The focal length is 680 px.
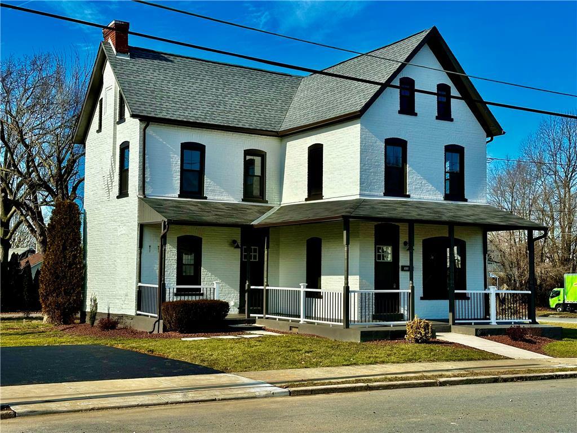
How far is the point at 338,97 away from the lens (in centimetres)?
2458

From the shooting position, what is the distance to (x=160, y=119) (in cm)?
2362

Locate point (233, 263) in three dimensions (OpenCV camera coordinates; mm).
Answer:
(-1979, 1694, 24453)

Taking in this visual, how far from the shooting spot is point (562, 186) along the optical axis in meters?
48.5

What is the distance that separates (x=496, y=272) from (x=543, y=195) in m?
6.44

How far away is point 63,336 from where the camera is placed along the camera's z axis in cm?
2169

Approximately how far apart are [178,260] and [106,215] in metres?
4.25

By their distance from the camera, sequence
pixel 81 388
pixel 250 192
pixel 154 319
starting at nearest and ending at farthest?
pixel 81 388, pixel 154 319, pixel 250 192

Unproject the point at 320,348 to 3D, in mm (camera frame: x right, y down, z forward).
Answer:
(840, 3424, 17594)

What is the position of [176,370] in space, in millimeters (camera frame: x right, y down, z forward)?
(-2401, 3279, 14500)

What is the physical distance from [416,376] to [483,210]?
1116 centimetres

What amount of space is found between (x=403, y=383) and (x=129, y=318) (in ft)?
40.9

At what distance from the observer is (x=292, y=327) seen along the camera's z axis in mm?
21531

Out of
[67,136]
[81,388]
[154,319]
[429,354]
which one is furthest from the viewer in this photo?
[67,136]

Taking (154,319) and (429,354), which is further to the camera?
(154,319)

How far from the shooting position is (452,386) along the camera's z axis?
13789 millimetres

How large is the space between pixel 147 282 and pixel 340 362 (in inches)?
381

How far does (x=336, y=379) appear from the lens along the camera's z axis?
544 inches

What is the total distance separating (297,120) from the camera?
2550cm

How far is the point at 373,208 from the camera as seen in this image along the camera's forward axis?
21531 mm

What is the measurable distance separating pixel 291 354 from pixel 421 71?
40.6 feet

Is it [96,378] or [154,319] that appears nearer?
[96,378]

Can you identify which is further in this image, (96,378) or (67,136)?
(67,136)
